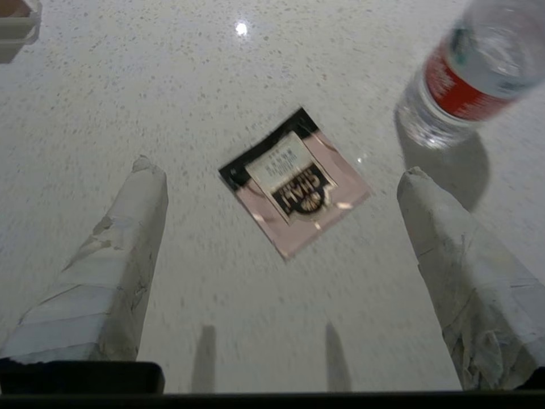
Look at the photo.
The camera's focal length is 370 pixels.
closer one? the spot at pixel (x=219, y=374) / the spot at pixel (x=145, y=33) the spot at pixel (x=219, y=374)
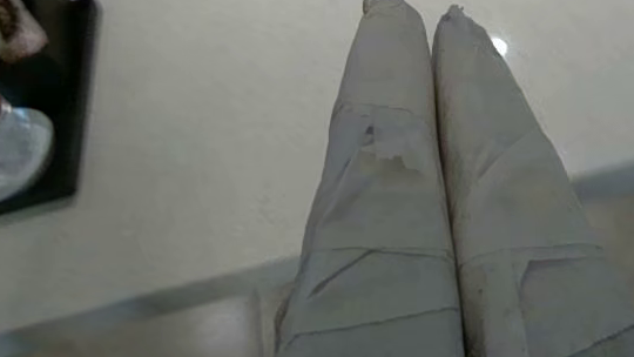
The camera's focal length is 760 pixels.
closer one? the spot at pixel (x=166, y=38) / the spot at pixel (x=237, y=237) the spot at pixel (x=237, y=237)
